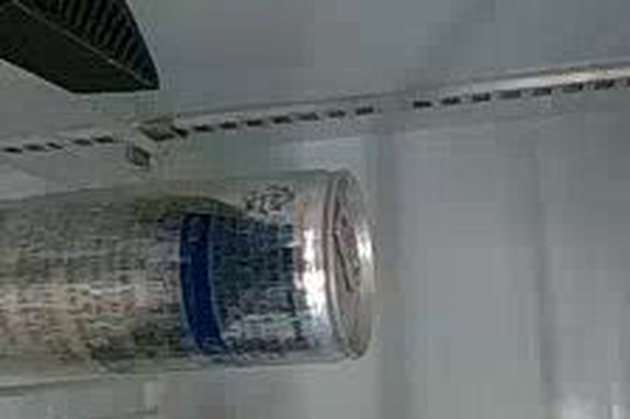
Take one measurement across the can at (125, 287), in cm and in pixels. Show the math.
True size ≈ 5.1 cm
Edge pixels: (118, 186), (131, 371)
Size in the image = √((131 − 118)² + (371 − 186)²) = 185 px
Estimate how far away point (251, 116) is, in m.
0.304
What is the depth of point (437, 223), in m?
0.320
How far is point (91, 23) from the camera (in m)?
0.139
